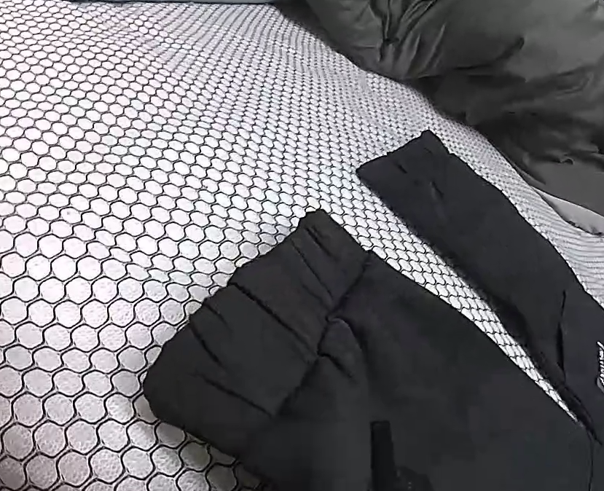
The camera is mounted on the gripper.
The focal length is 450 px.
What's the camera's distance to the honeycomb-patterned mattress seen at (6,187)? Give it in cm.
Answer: 15.9 cm
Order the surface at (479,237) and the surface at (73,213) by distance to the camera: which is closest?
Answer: the surface at (73,213)
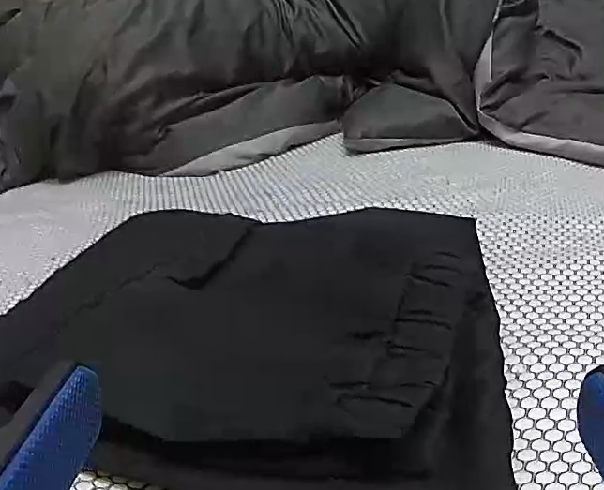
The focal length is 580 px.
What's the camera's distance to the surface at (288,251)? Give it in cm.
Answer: 40.2 cm
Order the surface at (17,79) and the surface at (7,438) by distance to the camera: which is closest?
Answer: the surface at (7,438)
